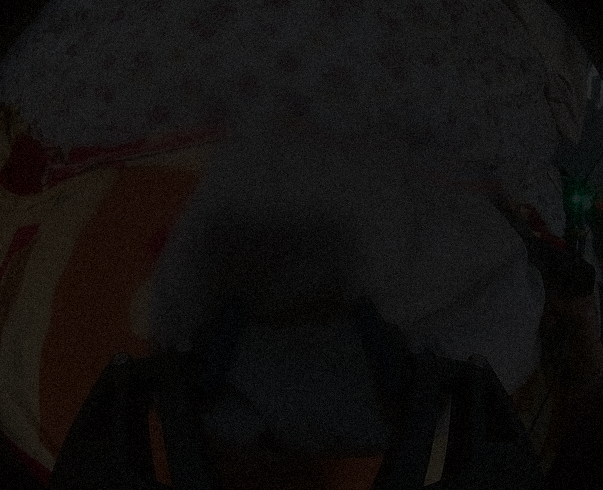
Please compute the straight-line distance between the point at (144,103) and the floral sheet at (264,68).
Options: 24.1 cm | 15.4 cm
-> 15.4 cm
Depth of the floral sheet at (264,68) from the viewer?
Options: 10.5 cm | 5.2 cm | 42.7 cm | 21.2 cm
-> 21.2 cm
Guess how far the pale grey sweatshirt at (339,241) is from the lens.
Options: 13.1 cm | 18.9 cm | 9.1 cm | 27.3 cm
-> 13.1 cm
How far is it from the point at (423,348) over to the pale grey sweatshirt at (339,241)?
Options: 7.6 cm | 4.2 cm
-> 7.6 cm
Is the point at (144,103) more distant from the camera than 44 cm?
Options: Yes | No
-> No
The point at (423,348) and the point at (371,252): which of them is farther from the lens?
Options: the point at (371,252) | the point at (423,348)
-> the point at (371,252)
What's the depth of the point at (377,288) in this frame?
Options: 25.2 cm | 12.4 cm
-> 12.4 cm
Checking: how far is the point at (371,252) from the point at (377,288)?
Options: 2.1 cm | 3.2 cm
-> 2.1 cm
